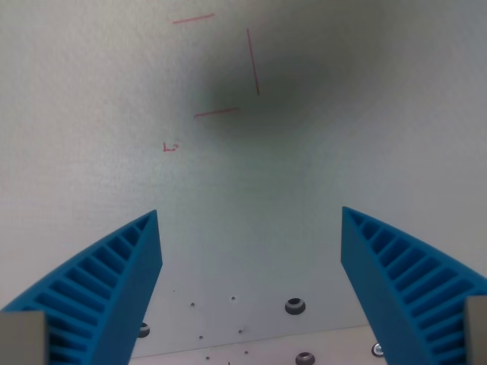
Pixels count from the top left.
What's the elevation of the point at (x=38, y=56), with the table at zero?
Its height is 0.0 cm.

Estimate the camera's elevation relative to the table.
The camera is at 33.7 cm.

